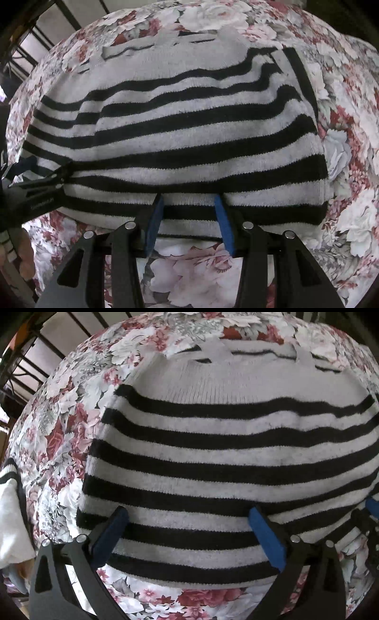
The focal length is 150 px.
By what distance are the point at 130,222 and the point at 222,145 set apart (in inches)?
3.19

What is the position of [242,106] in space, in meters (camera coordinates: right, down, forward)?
(0.043, -0.046, 0.111)

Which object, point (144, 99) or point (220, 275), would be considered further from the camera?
point (144, 99)

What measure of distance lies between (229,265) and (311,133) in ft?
0.379

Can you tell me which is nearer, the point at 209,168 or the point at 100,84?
the point at 209,168

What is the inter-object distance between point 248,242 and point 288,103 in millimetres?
106

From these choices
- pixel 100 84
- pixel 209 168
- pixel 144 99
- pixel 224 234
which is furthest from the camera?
pixel 100 84

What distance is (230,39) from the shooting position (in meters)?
0.134

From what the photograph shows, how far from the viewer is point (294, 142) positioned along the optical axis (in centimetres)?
8.9

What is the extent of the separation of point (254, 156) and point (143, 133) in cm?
9.2

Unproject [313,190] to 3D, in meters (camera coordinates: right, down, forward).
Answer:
(0.088, 0.021, 0.076)

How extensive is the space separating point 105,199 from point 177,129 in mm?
93

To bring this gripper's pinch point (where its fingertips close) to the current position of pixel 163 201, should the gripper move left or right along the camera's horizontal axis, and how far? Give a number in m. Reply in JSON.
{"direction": "left", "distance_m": 0.022}

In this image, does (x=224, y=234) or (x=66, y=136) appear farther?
(x=66, y=136)

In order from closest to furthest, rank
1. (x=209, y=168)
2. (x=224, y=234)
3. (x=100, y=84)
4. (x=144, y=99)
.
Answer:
(x=224, y=234) < (x=209, y=168) < (x=144, y=99) < (x=100, y=84)

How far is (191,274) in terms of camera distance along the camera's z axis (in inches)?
3.34

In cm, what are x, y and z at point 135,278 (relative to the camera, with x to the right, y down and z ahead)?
(-2.3, 4.8, 4.3)

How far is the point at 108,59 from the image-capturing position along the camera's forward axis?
161 mm

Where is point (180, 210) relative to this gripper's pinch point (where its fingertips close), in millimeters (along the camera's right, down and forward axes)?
(-9, 1, -23)

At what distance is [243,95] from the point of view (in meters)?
0.114

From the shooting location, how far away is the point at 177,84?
12.9cm

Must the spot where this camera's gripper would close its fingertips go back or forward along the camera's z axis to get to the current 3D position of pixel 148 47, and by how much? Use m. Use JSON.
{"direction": "forward", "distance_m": 0.023}

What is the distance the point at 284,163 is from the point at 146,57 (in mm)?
190

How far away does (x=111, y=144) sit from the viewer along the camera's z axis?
12.5 cm

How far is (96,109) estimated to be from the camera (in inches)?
5.53

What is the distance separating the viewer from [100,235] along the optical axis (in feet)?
0.218

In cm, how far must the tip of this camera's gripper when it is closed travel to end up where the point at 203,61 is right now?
14.6
